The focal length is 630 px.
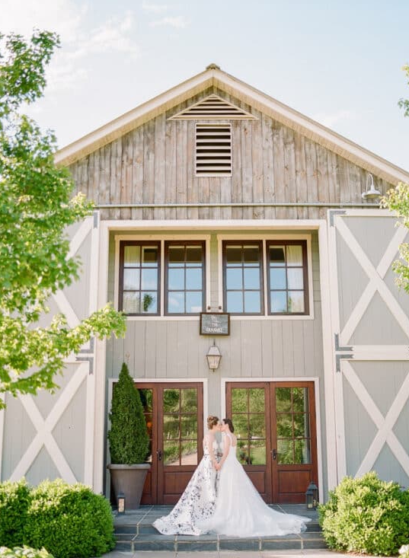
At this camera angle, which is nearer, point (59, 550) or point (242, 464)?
point (59, 550)

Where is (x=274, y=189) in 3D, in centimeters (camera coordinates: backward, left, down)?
(-1071, -119, -152)

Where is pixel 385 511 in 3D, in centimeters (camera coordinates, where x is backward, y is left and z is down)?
(-784, -225, 291)

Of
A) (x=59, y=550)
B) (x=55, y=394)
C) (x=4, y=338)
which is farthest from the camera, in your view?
(x=55, y=394)

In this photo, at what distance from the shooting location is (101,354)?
33.2 feet

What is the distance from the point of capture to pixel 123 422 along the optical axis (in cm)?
1030

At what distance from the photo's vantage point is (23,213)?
641 cm

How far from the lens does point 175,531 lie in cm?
869

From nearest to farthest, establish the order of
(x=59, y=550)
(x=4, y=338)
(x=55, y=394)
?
(x=4, y=338) → (x=59, y=550) → (x=55, y=394)

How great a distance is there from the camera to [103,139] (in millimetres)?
10784

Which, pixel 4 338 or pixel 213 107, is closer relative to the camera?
pixel 4 338

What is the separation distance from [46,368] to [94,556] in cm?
307

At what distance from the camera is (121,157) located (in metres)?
10.8

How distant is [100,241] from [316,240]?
3.90m

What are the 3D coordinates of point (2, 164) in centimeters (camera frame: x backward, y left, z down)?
(-622, 199, -113)

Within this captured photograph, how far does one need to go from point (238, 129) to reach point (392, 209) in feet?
12.3

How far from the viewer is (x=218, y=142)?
431 inches

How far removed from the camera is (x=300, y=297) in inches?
448

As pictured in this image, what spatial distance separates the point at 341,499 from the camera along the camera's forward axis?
816cm

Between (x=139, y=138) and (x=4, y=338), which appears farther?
(x=139, y=138)

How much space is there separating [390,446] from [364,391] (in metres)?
0.92

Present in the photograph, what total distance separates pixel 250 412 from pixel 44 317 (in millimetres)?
3888

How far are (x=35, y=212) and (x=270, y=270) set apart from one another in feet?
19.4
